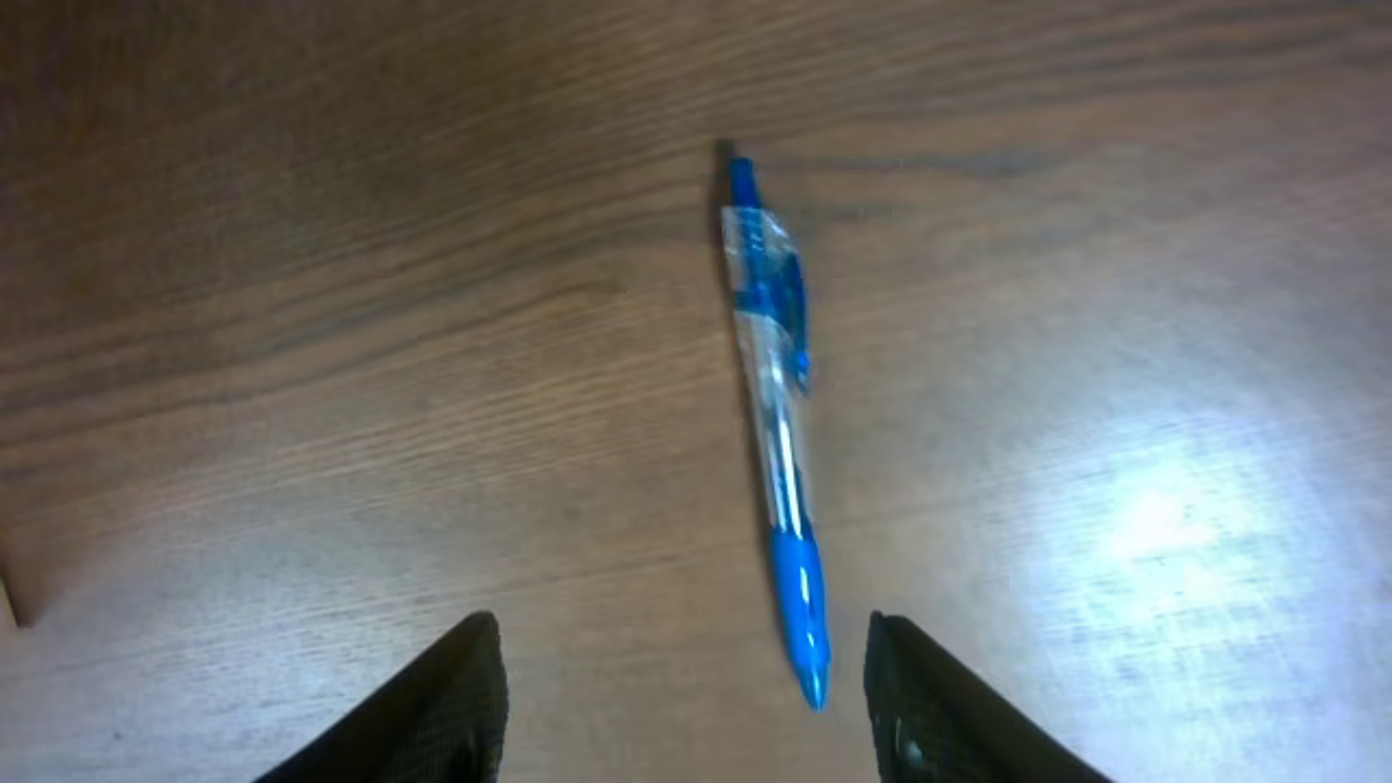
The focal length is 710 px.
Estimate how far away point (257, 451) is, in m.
0.199
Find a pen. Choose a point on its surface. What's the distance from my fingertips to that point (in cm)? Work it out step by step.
Where the fingertips would meet: pixel (688, 649), depth ≈ 9.5 cm
Pen: pixel (762, 253), depth ≈ 16.1 cm
Forward = object depth - fingertip depth = 16.1 - 9.5 = 6.6 cm
Right of the fingertips ≈ 1.7 cm
Down from the fingertips ≈ -6.6 cm
Straight-line distance = sqrt(forward^2 + right^2 + down^2) = sqrt(6.6^2 + 1.7^2 + (-6.6)^2) = 9.5 cm
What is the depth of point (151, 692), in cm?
23.2
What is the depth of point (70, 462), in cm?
20.8
